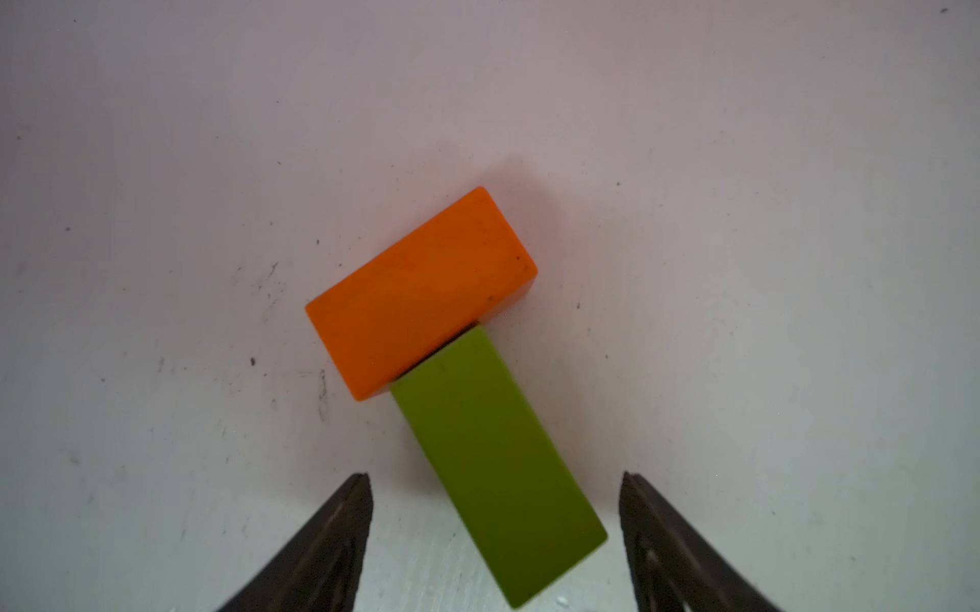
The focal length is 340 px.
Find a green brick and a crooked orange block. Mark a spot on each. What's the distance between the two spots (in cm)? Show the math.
Green brick: pixel (529, 517), depth ~ 8.8 cm
Crooked orange block: pixel (457, 271), depth ~ 9.6 cm
Offset in the image plane ~ 6.3 cm
Depth offset = 9.6 - 8.8 = 0.8 cm
Distance = sqrt(offset in the image plane**2 + depth offset**2) = sqrt(6.3**2 + 0.8**2) = 6.4 cm
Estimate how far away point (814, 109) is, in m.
0.132
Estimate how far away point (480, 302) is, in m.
0.094
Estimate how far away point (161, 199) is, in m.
0.127
